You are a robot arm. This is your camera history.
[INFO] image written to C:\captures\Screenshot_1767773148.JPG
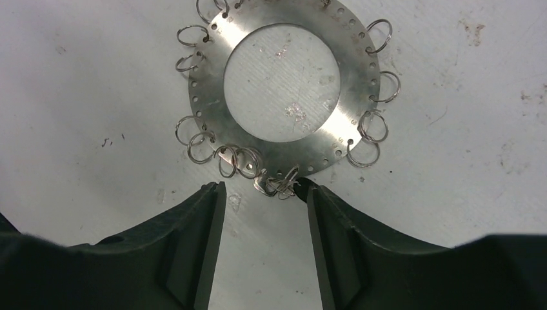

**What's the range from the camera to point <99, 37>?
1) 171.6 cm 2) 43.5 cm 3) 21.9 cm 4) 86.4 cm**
3) 21.9 cm

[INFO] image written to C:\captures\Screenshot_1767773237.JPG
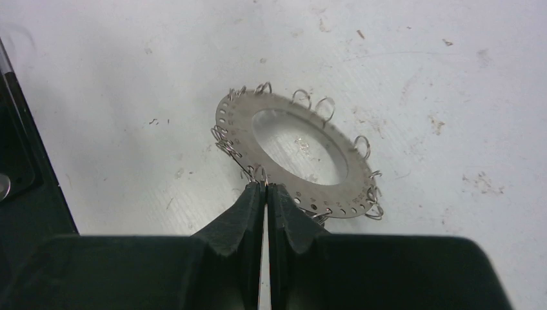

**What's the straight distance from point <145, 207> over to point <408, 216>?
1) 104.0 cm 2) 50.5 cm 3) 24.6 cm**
3) 24.6 cm

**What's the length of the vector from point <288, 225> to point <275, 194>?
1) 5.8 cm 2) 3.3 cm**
2) 3.3 cm

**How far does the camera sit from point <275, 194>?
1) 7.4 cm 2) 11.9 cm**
2) 11.9 cm

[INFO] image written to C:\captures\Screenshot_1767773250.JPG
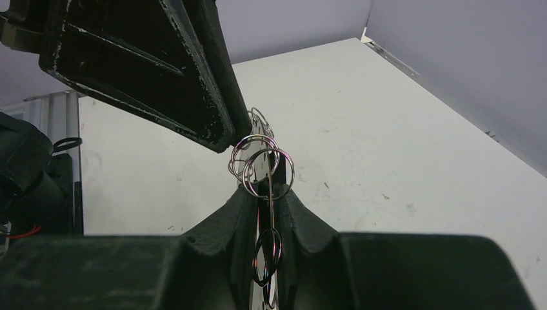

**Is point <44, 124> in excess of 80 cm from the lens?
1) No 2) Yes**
1) No

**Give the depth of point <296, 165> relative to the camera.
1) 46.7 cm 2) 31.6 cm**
1) 46.7 cm

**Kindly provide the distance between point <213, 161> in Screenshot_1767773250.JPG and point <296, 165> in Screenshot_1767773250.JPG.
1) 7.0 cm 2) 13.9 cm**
2) 13.9 cm

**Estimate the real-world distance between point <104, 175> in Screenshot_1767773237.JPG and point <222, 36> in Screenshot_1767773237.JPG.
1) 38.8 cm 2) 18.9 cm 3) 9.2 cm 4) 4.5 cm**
2) 18.9 cm

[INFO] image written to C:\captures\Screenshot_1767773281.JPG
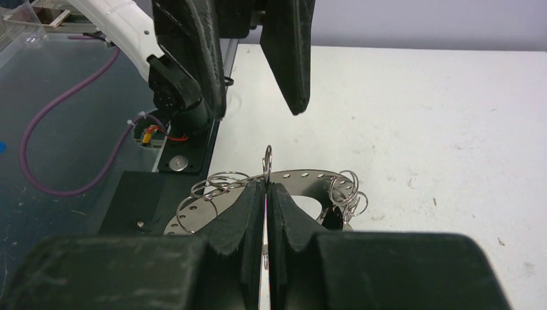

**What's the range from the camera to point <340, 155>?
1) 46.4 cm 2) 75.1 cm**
1) 46.4 cm

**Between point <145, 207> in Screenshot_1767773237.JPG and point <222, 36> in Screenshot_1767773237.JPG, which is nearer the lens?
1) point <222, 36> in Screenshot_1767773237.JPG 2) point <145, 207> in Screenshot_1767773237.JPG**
2) point <145, 207> in Screenshot_1767773237.JPG

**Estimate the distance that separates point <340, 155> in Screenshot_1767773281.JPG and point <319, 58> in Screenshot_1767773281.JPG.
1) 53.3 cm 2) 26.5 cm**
2) 26.5 cm

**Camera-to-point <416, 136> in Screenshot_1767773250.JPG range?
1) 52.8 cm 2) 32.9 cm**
1) 52.8 cm

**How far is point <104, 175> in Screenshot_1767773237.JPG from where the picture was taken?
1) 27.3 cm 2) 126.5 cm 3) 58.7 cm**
1) 27.3 cm

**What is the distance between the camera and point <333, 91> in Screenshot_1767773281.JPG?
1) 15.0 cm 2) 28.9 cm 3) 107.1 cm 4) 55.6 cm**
4) 55.6 cm

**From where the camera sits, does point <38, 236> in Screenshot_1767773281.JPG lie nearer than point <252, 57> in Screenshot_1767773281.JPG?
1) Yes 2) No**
1) Yes

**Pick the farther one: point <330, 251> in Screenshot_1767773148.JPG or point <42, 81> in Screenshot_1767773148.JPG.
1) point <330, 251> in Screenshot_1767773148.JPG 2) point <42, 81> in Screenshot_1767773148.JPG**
2) point <42, 81> in Screenshot_1767773148.JPG

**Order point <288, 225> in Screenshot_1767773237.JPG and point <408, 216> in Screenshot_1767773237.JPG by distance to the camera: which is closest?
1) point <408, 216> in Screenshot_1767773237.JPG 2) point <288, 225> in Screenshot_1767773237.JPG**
2) point <288, 225> in Screenshot_1767773237.JPG

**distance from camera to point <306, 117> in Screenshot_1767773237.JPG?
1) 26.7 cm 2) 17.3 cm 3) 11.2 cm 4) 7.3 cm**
1) 26.7 cm

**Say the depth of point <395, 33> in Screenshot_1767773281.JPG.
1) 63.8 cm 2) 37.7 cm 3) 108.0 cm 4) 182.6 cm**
1) 63.8 cm

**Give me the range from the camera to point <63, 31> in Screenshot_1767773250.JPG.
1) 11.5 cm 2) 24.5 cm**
1) 11.5 cm

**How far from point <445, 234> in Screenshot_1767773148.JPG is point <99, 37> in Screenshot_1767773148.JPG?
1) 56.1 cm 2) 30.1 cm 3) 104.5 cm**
2) 30.1 cm

